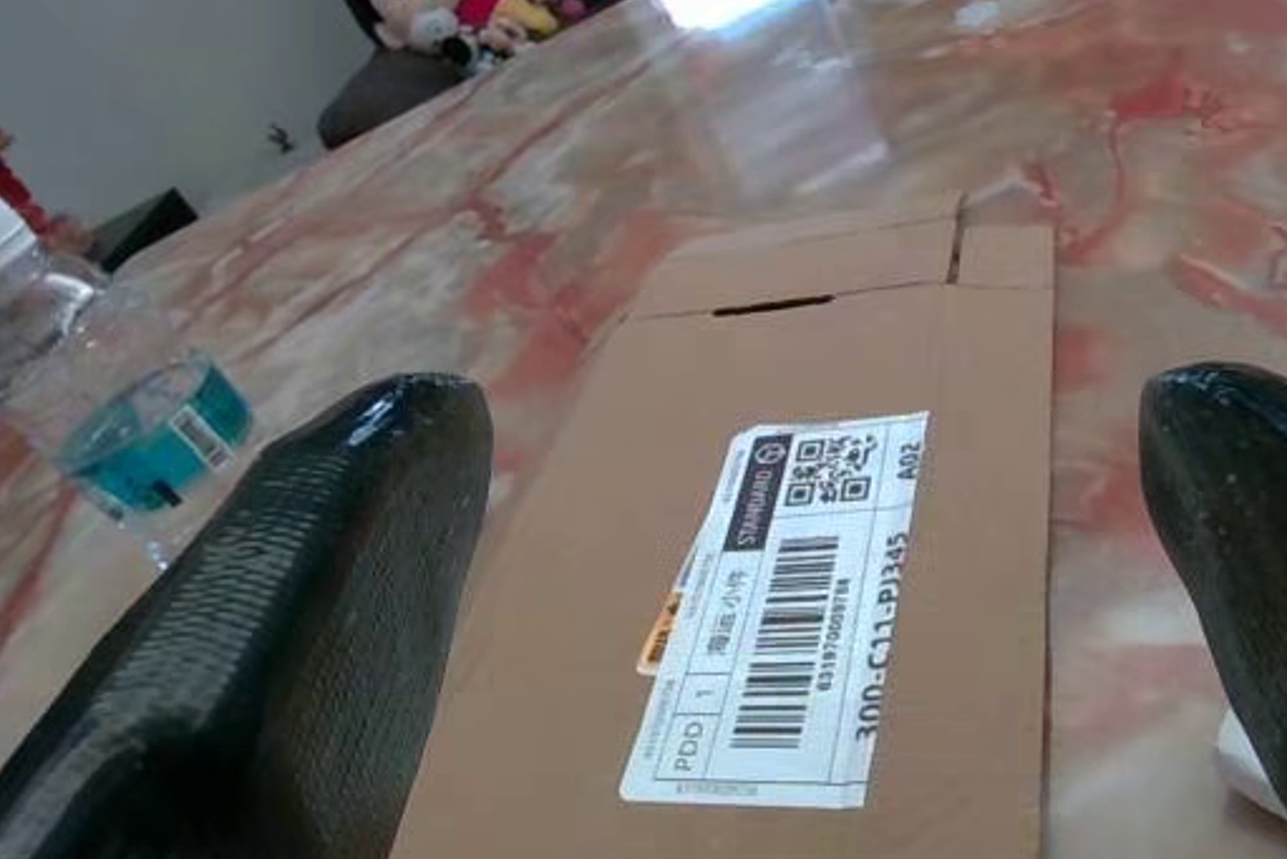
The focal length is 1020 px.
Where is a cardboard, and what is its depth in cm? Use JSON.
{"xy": [923, 316], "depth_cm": 28.2}
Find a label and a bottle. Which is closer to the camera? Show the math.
Label: at (766, 701), depth ≈ 19.9 cm
Bottle: at (66, 356), depth ≈ 28.6 cm
Depths: 19.9 < 28.6
Closer to the camera: label
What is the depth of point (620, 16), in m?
0.755
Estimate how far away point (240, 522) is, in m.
0.067
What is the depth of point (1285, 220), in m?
0.265
